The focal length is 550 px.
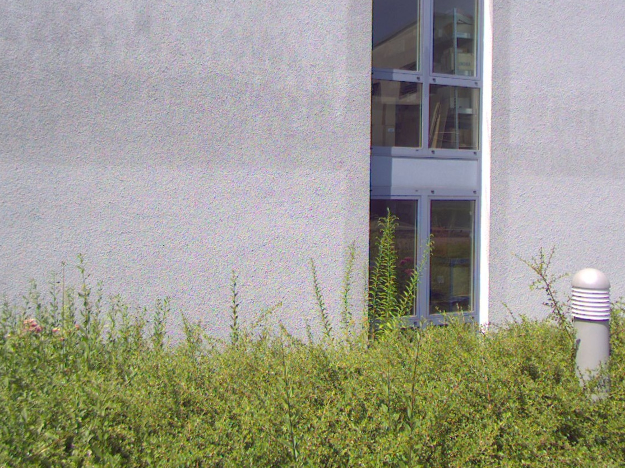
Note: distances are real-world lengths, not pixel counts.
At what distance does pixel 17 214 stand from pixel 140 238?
1272mm

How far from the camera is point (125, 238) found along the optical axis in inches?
234

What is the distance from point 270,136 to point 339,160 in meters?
0.96

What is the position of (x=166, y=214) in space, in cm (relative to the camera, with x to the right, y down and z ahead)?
(-165, -21, 609)

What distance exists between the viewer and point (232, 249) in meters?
6.46

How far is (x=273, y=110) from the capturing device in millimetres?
6537

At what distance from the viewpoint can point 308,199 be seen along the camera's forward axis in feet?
22.4

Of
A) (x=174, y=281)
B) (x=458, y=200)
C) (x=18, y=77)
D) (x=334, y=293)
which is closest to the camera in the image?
(x=18, y=77)

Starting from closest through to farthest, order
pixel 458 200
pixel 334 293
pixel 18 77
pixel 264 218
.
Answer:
1. pixel 18 77
2. pixel 264 218
3. pixel 334 293
4. pixel 458 200

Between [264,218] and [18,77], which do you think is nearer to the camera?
[18,77]

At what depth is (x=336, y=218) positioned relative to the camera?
701cm

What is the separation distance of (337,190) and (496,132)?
2.60 m

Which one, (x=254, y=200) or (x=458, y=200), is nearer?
(x=254, y=200)

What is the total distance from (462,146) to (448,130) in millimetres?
368

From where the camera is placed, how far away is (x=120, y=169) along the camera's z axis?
5.86m

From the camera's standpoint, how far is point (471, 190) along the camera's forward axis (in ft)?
26.5

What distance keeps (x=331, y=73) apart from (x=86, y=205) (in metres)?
3.29

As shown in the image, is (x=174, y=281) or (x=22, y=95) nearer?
(x=22, y=95)

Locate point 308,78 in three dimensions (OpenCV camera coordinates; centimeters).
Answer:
(-6, -184, 668)

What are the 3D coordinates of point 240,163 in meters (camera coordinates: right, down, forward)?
(-0.85, -0.80, 6.39)

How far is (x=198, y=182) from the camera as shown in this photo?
20.4 ft

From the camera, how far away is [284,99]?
6.57 m

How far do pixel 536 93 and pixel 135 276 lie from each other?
6.12 m
